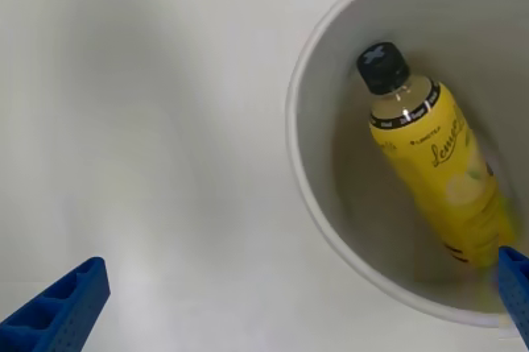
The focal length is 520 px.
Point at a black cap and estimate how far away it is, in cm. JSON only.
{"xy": [381, 67], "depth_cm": 34.6}
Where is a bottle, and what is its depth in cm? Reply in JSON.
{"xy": [420, 129], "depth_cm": 34.9}
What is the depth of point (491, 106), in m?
0.433
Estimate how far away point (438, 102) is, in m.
0.352
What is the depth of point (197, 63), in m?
0.562
